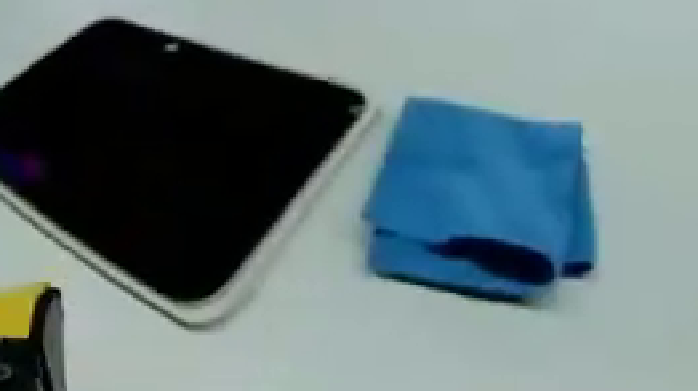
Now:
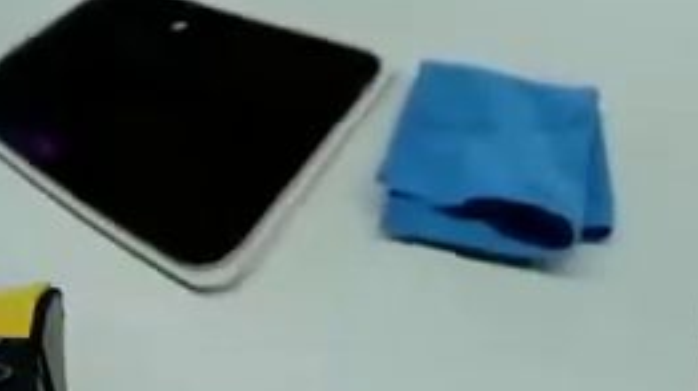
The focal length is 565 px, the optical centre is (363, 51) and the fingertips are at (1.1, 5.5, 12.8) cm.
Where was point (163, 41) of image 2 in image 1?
[152, 75]
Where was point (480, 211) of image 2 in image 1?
[464, 249]
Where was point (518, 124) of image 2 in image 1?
[502, 161]
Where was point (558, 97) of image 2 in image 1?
[541, 133]
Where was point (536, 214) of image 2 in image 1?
[518, 251]
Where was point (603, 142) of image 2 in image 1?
[586, 177]
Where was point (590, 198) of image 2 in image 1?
[572, 233]
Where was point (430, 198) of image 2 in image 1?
[414, 236]
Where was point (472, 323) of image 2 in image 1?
[457, 356]
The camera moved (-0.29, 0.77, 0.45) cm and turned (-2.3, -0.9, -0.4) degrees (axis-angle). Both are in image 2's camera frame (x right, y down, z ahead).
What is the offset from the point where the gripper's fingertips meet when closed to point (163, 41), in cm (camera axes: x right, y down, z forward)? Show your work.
Same point in image 1: (152, 75)
Lens distortion: too large to triangulate
Depth by eye ≈ 33.0 cm
Right of the camera ≈ -12.2 cm
Down from the camera ≈ -0.6 cm
From the fingertips = (right, down, depth) - fingertips = (-12.2, -0.6, 33.0) - (1.1, 5.5, 12.8) = (-13.3, -6.1, 20.2) cm
Between the fingers? no
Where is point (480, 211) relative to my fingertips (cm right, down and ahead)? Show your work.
Same point in image 1: (464, 249)
Lens distortion: too large to triangulate
Depth by eye ≈ 21.2 cm
Right of the camera ≈ 4.6 cm
Down from the camera ≈ 6.3 cm
From the fingertips = (right, down, depth) - fingertips = (4.6, 6.3, 21.2) - (1.1, 5.5, 12.8) = (3.5, 0.8, 8.4) cm
Between the fingers? no
